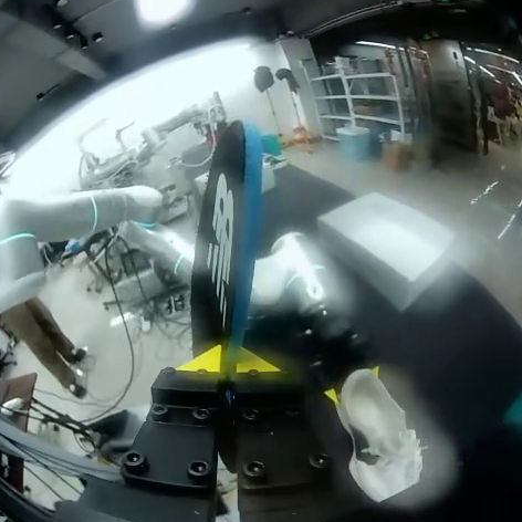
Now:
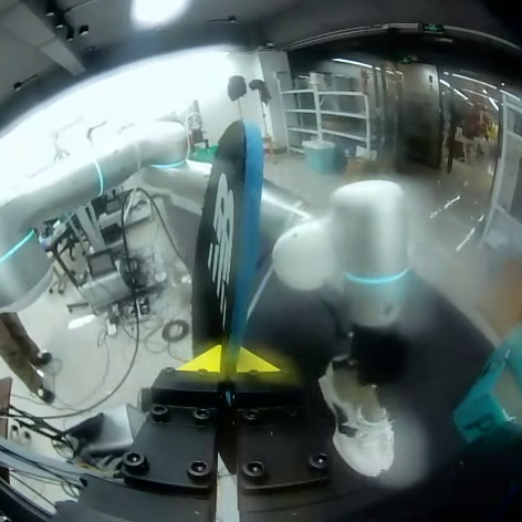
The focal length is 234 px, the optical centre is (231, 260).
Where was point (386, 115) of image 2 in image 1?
[417, 96]
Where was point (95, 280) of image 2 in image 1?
[129, 278]
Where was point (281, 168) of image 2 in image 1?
[317, 158]
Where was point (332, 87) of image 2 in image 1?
[359, 71]
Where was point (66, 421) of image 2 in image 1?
[93, 416]
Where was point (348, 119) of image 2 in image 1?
[380, 103]
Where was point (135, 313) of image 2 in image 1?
[170, 310]
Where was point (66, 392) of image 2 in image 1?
[98, 387]
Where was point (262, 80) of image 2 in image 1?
[288, 68]
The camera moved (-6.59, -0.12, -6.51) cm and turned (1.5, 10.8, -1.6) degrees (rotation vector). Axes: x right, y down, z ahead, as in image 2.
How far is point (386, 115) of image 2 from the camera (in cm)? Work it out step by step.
Match in image 1: (417, 96)
Lens distortion: too large to triangulate
Depth: about 222.2 cm
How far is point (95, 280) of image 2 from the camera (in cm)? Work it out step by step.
Match in image 1: (129, 278)
Lens distortion: too large to triangulate
Depth: about 173.0 cm
